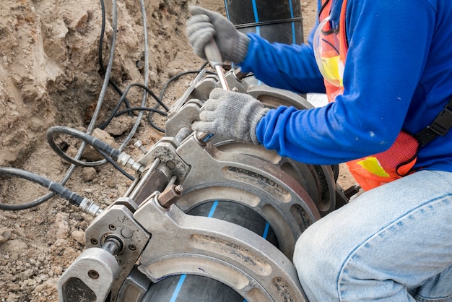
In this image, the depth of the metal lever is roughly five feet.
The range from the camera to the gray work glove at pixel 230,115 is four feet.
